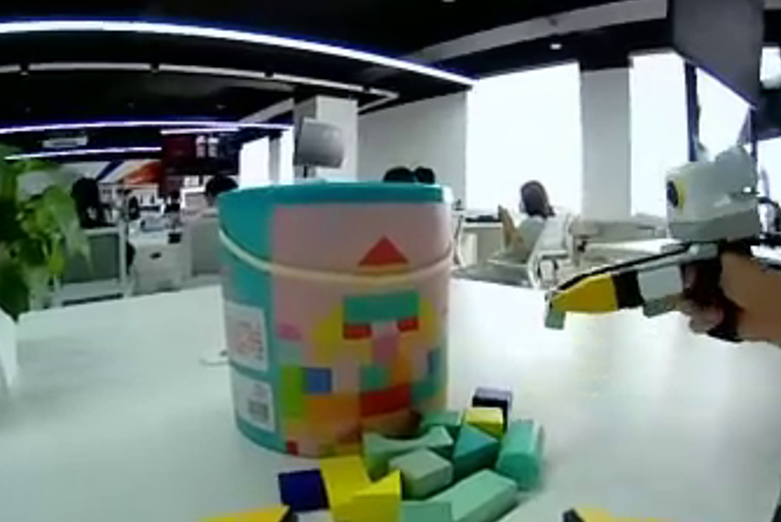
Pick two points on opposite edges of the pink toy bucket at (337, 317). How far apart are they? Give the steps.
Actual size ≈ 17.3 cm
Edges: (225, 317), (447, 317)
Apparent size = 447 − 225 = 222 px
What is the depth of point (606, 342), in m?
0.662
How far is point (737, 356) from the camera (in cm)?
56.4
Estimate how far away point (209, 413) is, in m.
0.431
